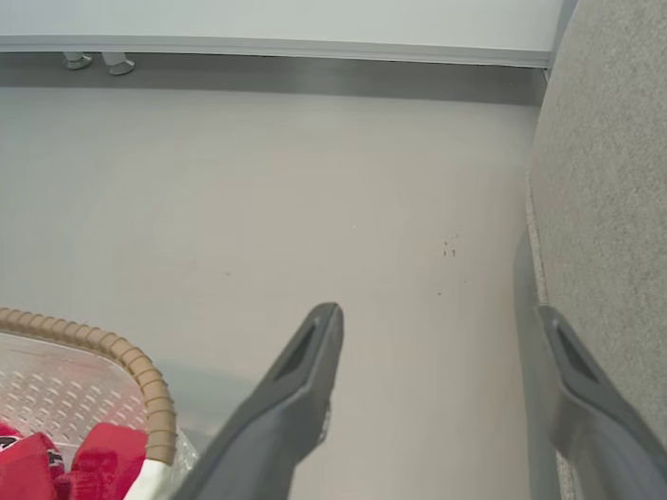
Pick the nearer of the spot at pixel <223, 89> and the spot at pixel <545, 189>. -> the spot at pixel <545, 189>
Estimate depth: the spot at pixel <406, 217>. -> about 47.3 cm
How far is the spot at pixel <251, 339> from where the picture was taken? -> about 40.6 cm
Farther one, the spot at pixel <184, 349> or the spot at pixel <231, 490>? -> the spot at pixel <184, 349>
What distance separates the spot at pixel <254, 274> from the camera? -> about 44.9 cm
